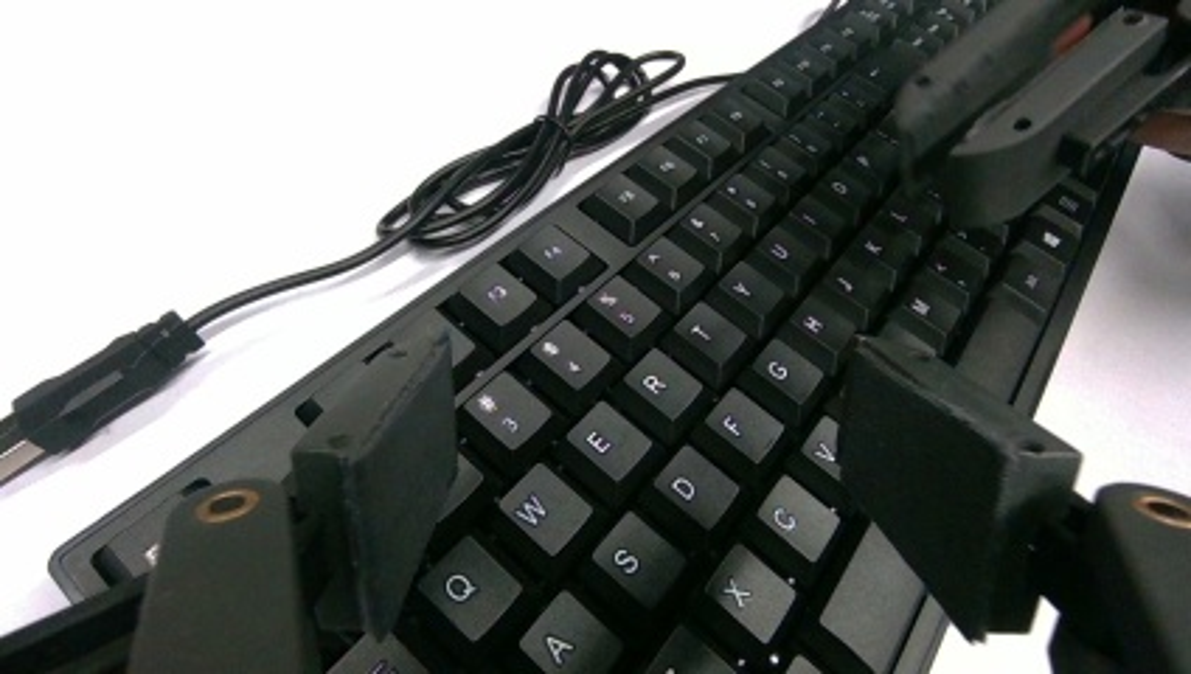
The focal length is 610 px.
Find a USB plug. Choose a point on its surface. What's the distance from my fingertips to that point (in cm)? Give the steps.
Where the fingertips would meet: at (647, 377), depth ≈ 11.4 cm
USB plug: at (77, 400), depth ≈ 12.4 cm
Ahead = object depth − fingertip depth = 12.4 − 11.4 = 1.0 cm
Right of the fingertips ≈ -11.6 cm
Down from the fingertips ≈ 0.6 cm
Distance = √(ahead² + right² + down²) = √(1.0² + (-11.6)² + 0.6²) = 11.7 cm
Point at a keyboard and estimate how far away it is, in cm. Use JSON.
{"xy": [655, 543], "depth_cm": 11.5}
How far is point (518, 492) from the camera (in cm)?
11.5
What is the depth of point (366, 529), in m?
0.065
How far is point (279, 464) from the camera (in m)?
0.114
